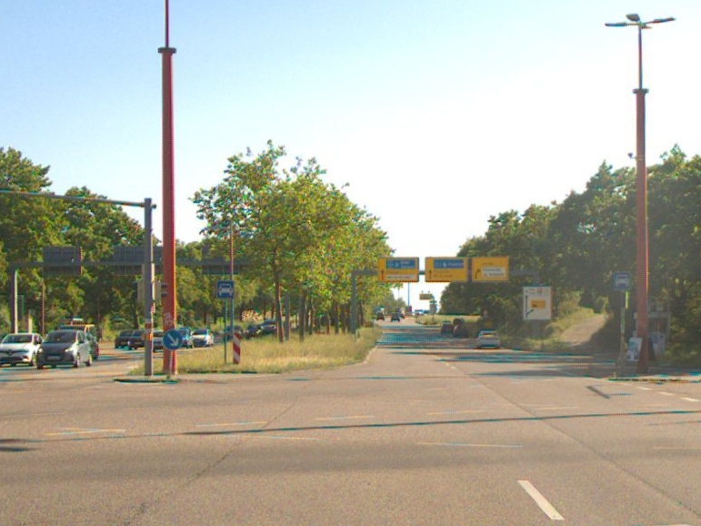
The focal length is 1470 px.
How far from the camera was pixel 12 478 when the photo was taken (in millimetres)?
15282

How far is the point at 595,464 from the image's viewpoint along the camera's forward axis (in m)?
16.9

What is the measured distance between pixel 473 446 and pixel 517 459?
1.90 m

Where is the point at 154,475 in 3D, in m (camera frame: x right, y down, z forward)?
(-2.09, 2.16, 15.64)

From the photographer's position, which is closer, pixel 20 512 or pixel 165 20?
pixel 20 512

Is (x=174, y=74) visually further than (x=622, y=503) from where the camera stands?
Yes

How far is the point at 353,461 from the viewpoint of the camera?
687 inches

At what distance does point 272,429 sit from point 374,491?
8742 mm

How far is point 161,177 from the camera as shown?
48.3 m

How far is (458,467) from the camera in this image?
16628 mm

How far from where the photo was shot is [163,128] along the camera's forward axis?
4822cm

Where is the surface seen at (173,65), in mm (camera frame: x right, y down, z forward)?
(-5778, -6103, 48408)

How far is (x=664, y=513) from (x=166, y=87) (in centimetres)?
3746

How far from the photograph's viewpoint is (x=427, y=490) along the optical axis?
14.2 meters

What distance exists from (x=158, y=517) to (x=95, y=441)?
8.09 metres

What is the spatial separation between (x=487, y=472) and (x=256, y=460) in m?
2.99

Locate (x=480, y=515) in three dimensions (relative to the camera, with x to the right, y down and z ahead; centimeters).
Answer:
(110, 204, 1236)

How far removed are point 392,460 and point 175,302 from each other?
31.2 meters

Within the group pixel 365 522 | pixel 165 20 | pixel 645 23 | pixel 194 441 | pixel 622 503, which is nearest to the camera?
pixel 365 522

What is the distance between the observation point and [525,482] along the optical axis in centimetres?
1507

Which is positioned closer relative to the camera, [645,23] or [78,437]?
[78,437]

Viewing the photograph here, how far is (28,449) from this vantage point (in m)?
18.9

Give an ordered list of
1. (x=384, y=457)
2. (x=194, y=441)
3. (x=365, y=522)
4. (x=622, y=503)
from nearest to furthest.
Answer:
(x=365, y=522)
(x=622, y=503)
(x=384, y=457)
(x=194, y=441)
